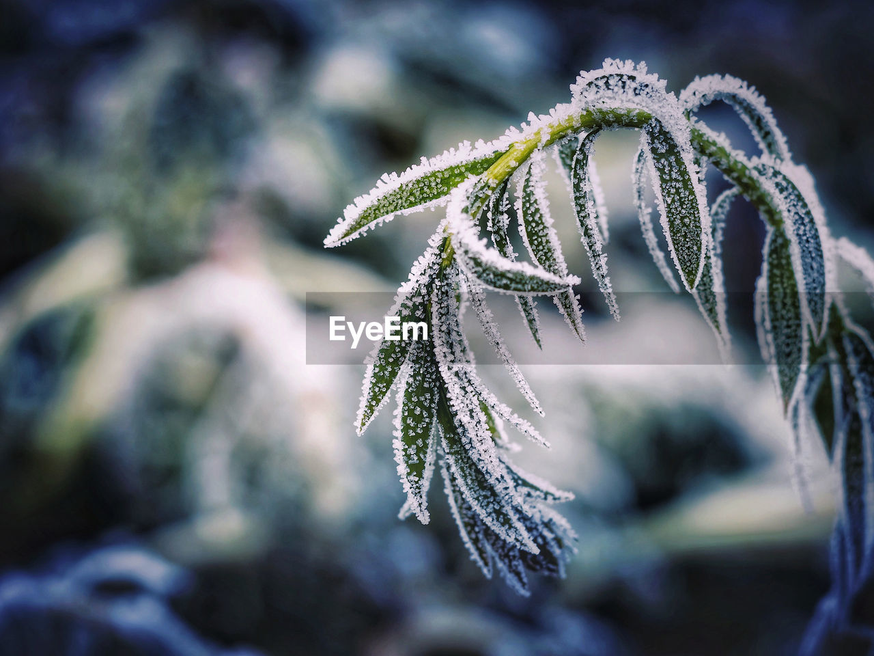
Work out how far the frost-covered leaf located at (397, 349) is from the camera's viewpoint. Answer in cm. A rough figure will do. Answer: 12
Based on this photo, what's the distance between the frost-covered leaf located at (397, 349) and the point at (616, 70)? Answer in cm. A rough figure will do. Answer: 7
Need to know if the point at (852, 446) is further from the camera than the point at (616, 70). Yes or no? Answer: Yes
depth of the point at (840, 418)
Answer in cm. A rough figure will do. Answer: 18
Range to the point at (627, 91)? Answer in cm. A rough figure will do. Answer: 13
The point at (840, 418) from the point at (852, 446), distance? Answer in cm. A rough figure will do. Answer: 1
